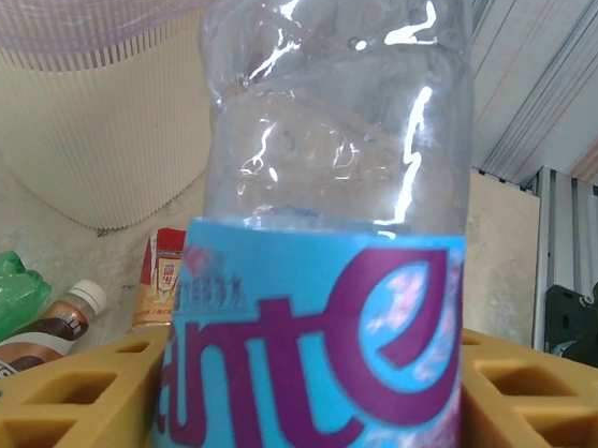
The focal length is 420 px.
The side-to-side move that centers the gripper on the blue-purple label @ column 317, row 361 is 0.3 cm right.
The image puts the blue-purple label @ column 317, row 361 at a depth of 5.2 cm.
